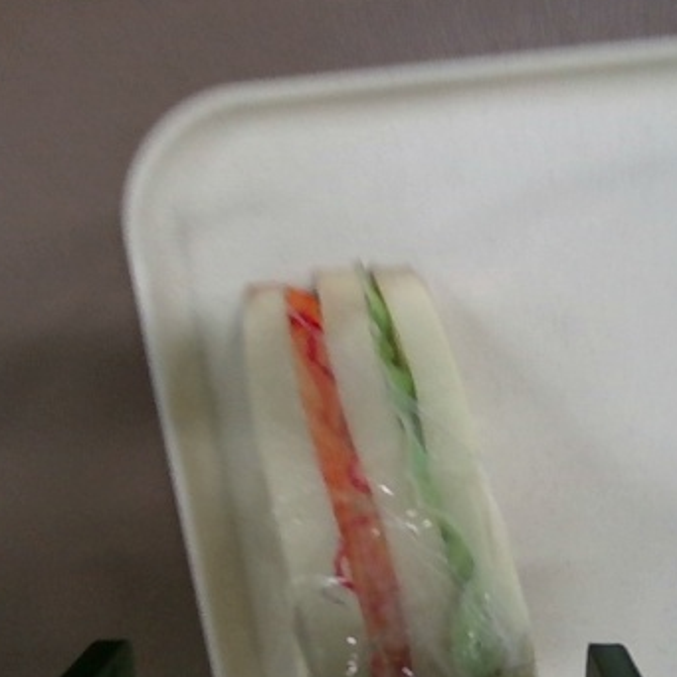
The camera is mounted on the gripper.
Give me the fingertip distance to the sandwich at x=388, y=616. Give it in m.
0.021 m
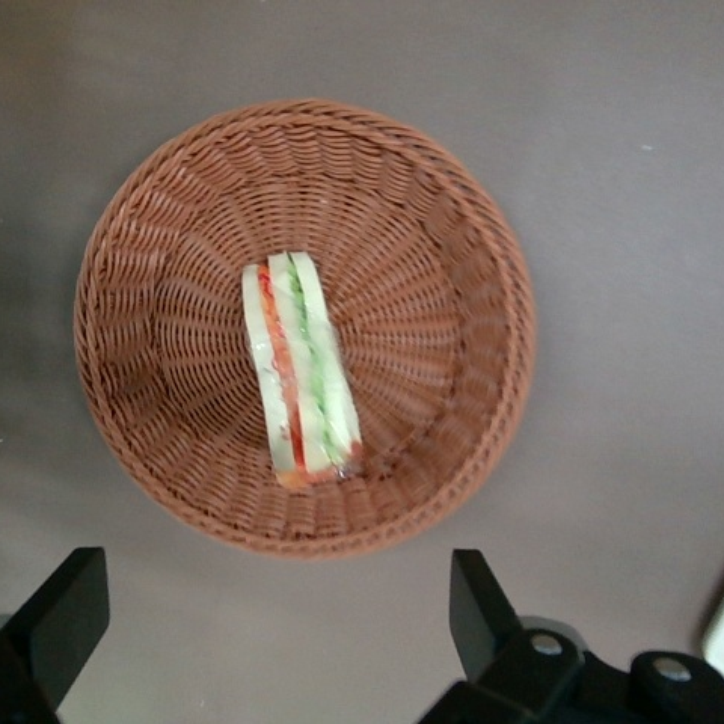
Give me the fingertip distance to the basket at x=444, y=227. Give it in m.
0.266 m
